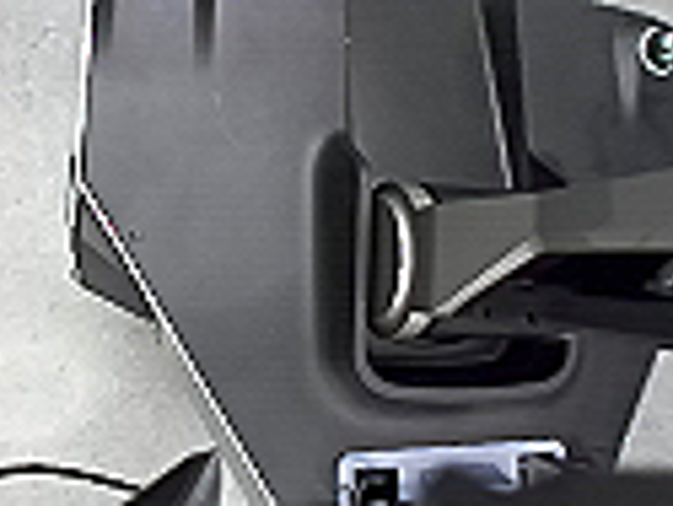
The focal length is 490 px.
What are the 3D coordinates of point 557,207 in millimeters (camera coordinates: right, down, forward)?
(113, -24, 264)

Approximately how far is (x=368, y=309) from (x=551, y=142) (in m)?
0.280

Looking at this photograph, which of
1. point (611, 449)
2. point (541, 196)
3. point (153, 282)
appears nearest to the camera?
point (541, 196)

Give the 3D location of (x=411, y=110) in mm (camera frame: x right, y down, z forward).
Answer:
(76, -147, 513)

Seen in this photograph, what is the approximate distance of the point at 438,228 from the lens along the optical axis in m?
0.346

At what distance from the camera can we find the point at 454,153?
0.519 meters

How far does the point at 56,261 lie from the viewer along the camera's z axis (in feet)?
2.123

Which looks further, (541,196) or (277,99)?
(277,99)

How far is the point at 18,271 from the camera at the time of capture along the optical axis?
0.632 metres

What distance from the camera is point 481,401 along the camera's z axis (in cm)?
45.4

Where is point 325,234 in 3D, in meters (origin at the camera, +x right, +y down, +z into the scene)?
(-0.010, -0.016, 0.417)

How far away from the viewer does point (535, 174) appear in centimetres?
50.8

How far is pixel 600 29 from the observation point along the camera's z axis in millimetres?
562

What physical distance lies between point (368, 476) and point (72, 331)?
471 millimetres

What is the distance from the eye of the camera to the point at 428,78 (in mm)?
528

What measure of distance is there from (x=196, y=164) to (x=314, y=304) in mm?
154

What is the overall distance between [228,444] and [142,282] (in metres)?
0.144

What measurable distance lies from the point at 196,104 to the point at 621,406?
0.493 metres

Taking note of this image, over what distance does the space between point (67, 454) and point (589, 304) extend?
2.246ft

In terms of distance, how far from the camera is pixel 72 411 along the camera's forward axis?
65.1 cm

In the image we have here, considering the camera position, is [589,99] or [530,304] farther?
[589,99]

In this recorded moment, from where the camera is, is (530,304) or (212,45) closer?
(530,304)

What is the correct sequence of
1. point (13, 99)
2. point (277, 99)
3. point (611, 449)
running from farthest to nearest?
point (13, 99), point (611, 449), point (277, 99)
